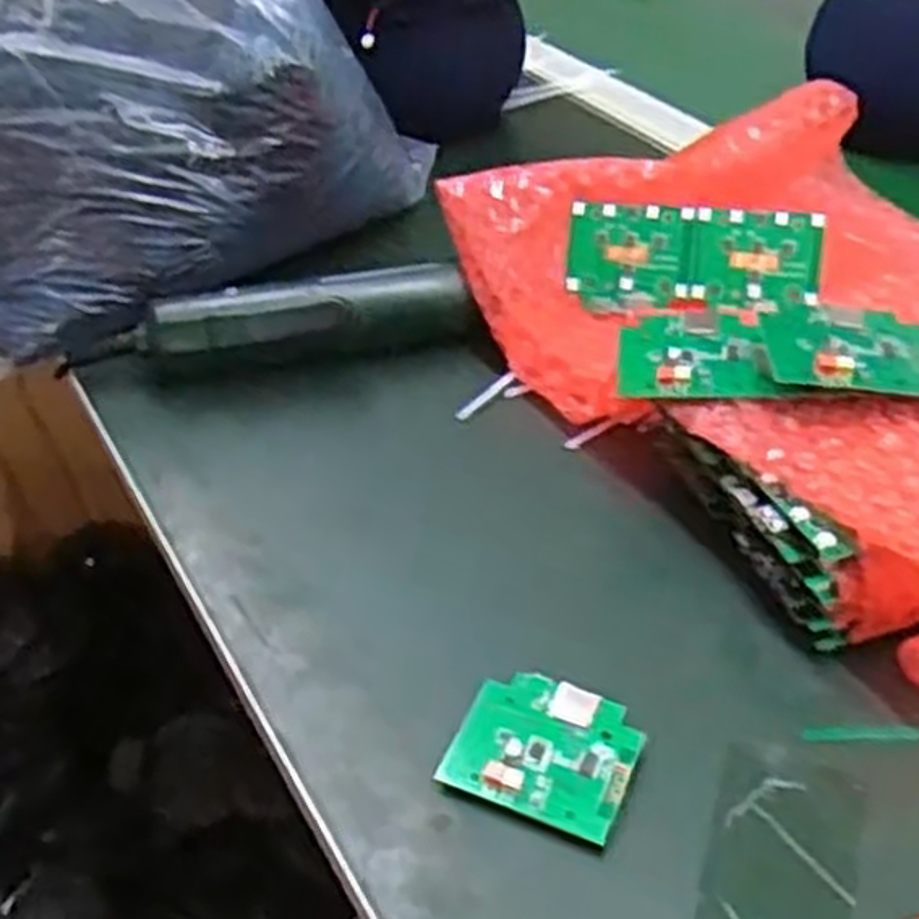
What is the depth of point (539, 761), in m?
0.40
